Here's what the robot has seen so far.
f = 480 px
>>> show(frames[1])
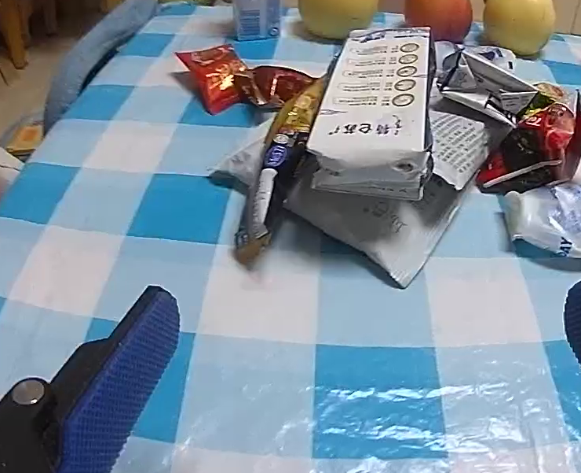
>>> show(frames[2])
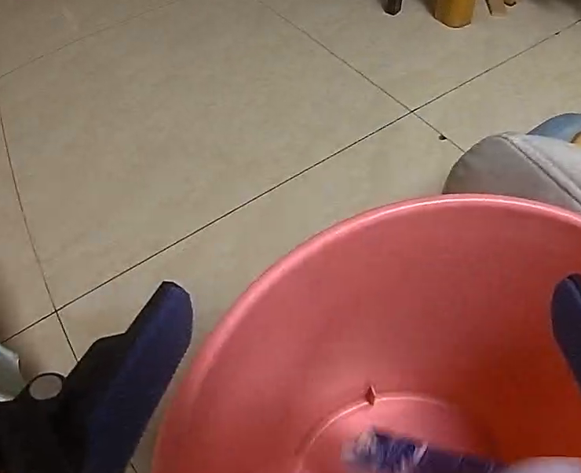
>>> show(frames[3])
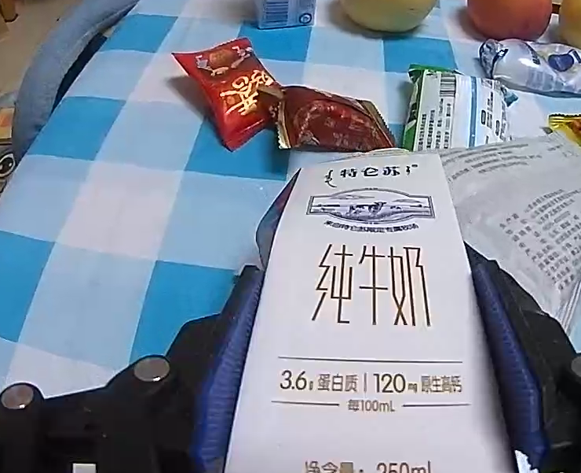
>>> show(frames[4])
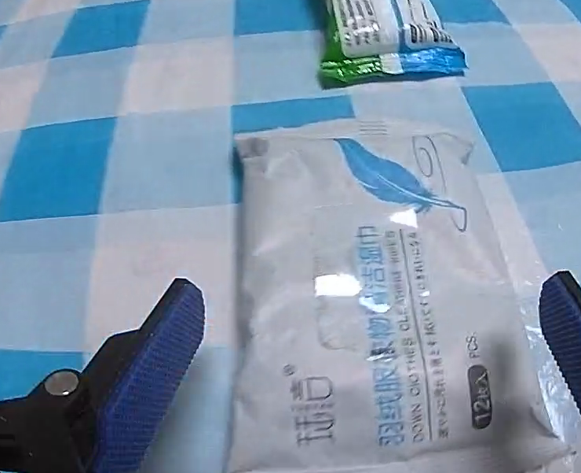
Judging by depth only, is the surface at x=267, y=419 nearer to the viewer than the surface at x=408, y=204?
yes
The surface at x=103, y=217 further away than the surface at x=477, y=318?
yes
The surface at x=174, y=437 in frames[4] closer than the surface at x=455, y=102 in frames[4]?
yes
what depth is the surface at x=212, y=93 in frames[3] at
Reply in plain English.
The surface at x=212, y=93 in frames[3] sits about 26.7 cm away.
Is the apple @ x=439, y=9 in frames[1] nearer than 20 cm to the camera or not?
no
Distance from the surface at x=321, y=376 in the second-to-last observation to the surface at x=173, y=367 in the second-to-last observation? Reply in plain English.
Straight line: 2.9 cm.
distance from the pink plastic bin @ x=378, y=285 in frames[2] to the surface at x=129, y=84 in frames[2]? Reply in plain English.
Approximately 105.0 cm.
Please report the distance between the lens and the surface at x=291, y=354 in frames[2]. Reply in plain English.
20.2 cm from the camera.
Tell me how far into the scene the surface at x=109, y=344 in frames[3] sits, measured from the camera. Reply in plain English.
Looks like 19.6 cm.
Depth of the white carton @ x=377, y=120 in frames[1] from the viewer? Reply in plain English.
Approximately 22.1 cm.
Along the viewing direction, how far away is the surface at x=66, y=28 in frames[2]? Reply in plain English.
The surface at x=66, y=28 in frames[2] sits about 126.9 cm away.
